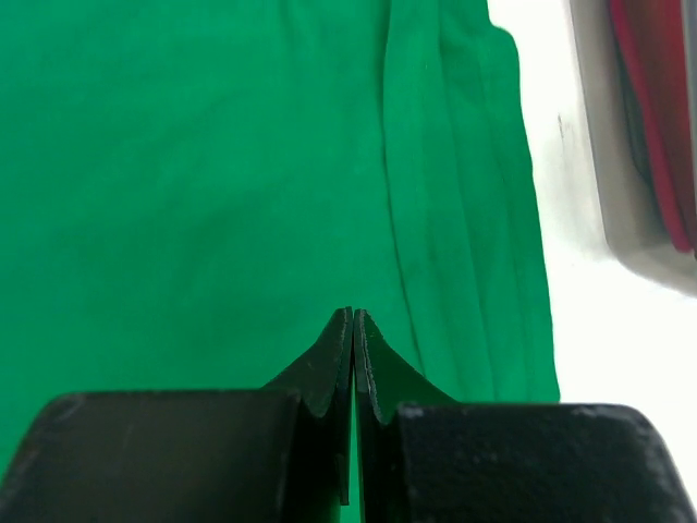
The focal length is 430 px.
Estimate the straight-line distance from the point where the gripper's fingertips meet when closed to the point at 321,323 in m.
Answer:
0.070

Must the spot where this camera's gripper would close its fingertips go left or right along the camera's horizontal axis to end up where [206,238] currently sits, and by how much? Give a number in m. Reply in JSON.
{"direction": "left", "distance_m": 0.068}

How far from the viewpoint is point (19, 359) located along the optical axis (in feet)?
0.620

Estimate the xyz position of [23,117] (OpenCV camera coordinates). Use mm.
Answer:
(-139, -63, 176)

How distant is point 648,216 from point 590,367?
0.311ft

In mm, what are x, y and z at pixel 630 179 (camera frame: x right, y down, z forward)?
(154, -50, 240)

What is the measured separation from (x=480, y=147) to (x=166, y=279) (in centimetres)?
16.7

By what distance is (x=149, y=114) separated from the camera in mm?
185

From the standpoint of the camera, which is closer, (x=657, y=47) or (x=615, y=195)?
(x=657, y=47)

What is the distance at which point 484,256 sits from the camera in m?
0.229

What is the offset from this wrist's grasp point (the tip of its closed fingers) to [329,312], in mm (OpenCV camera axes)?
(-13, 4, 67)

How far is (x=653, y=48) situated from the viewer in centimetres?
20.4

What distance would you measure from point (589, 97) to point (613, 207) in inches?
2.45

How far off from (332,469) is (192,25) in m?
0.196

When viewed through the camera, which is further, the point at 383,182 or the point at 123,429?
the point at 383,182

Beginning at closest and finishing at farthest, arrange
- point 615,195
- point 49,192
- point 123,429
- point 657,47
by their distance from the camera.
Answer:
point 123,429 → point 49,192 → point 657,47 → point 615,195

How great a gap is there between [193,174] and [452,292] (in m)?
0.141

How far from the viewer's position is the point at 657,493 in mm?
29

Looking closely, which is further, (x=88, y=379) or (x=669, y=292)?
(x=669, y=292)

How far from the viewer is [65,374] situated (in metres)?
0.194

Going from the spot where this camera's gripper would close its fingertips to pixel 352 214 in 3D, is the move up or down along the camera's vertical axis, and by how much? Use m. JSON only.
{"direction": "up", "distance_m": 0.045}

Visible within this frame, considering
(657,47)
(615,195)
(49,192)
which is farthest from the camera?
(615,195)

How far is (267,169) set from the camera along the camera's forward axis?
7.84 inches

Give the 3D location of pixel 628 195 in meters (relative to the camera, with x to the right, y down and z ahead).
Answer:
(0.155, -0.041, 0.241)

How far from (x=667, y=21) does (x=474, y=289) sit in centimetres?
15.3

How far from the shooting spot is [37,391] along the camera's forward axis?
0.193m

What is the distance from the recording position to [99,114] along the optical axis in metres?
0.181
